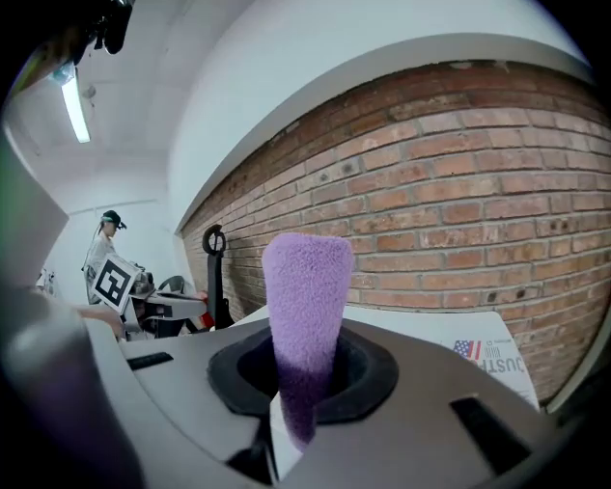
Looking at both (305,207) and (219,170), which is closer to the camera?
(305,207)

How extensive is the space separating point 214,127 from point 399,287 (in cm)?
109.7

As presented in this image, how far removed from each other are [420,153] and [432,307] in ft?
1.398

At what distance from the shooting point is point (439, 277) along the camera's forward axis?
1.006 ft

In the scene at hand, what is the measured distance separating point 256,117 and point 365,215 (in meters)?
0.496

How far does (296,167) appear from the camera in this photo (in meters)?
0.509

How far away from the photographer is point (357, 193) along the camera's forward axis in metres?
0.403

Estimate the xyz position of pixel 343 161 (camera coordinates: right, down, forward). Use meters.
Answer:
(0.116, -0.257, 0.405)

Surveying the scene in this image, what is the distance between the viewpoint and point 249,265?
33.31 inches

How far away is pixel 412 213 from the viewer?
326mm

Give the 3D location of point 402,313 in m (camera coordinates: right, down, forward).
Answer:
(0.292, 0.212, 0.371)

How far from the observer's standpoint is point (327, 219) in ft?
1.578

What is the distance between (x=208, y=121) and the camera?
629 millimetres

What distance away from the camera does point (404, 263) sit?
36.1 centimetres

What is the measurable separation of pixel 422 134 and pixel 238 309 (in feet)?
4.877

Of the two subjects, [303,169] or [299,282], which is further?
[303,169]

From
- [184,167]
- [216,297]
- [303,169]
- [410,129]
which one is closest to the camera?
[410,129]

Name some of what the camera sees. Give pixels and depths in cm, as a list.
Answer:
- cloth [306, 307]: 5.9 cm
